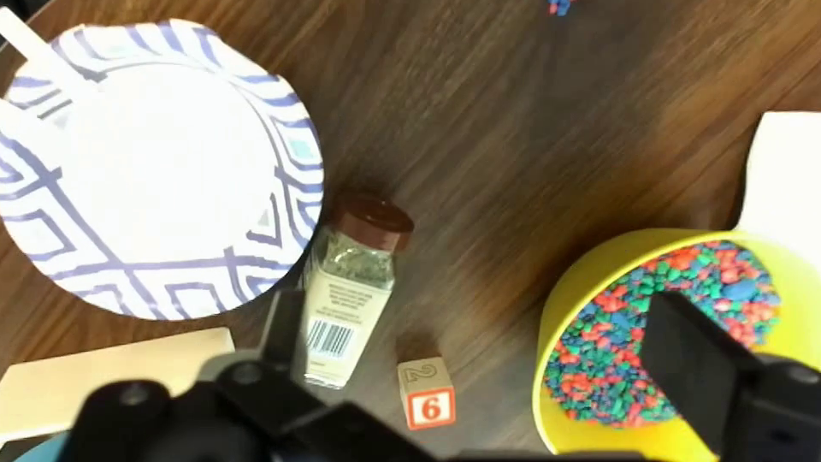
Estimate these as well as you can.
What width must the gripper clear to close on the wooden cube located at 425,385? No need to be exact. Answer: 32 mm
Depth-wise, the wooden cube located at 425,385 or the bottle: which comes first? Answer: The bottle
What's the spatial distance between the bottle located at 349,275 and the wooden cube located at 425,385? No need to be exact. Answer: 106 mm
